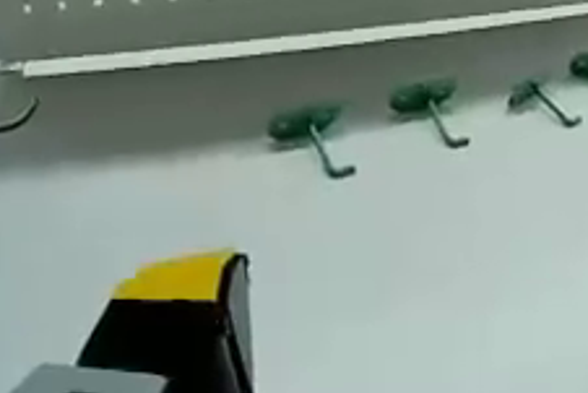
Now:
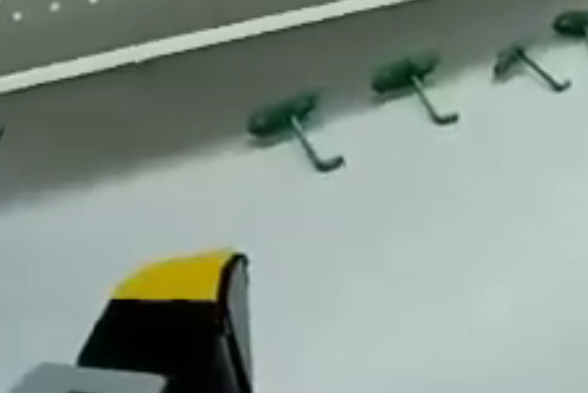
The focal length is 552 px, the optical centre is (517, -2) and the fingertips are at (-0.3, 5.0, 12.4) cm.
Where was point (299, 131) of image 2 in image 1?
[318, 139]
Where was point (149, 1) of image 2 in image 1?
[186, 7]
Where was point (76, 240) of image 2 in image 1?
[96, 214]
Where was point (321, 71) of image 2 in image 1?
[342, 88]
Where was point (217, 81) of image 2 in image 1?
[242, 88]
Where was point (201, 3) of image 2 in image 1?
[234, 15]
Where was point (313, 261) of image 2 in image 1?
[319, 263]
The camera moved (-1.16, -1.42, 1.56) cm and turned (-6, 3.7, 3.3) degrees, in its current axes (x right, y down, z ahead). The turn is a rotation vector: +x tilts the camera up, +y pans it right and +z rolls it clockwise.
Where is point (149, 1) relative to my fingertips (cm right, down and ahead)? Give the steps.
Match in image 1: (186, 7)
Lens distortion: too large to triangulate
Depth by eye ≈ 27.6 cm
Right of the camera ≈ -22.0 cm
Down from the camera ≈ 0.2 cm
Offset = (right, down, depth) - fingertips = (-22.0, 0.2, 27.6) - (-0.3, 5.0, 12.4) = (-21.7, -4.8, 15.2) cm
Between the fingers? no
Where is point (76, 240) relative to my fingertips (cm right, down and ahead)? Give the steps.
Match in image 1: (96, 214)
Lens distortion: too large to triangulate
Depth by eye ≈ 17.5 cm
Right of the camera ≈ -20.4 cm
Down from the camera ≈ 11.2 cm
Offset = (right, down, depth) - fingertips = (-20.4, 11.2, 17.5) - (-0.3, 5.0, 12.4) = (-20.1, 6.2, 5.1) cm
Between the fingers? no
